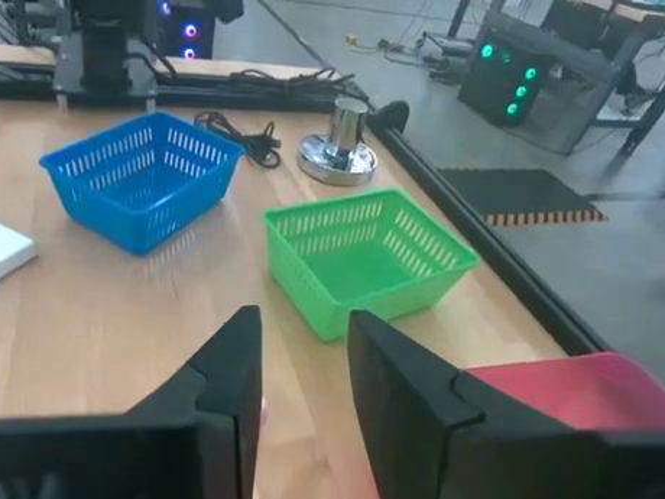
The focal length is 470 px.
Operator: how far away is the blue basket from the camera in this shot
(Unit: cm)
Robot: 48.8 cm
Operator: What's the blue basket's width, in cm?
Robot: 16.0 cm
Operator: Could you estimate how far the pink bin is from the camera, in cm?
Robot: 31.9 cm
